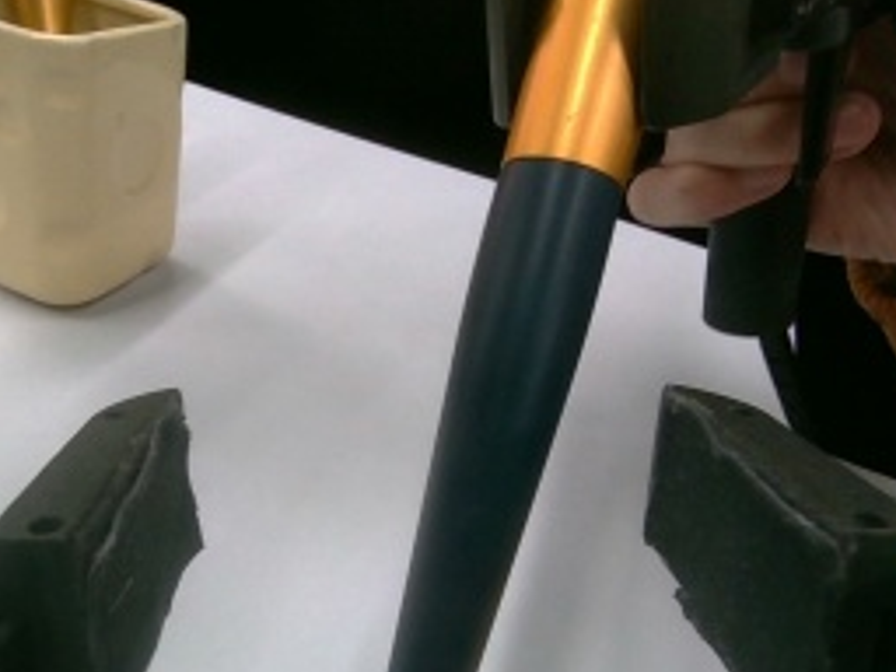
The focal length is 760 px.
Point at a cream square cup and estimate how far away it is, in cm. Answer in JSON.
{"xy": [43, 110], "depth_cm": 25.9}
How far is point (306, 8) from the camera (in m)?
0.857
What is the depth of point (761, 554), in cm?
7.7
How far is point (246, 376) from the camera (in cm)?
30.2
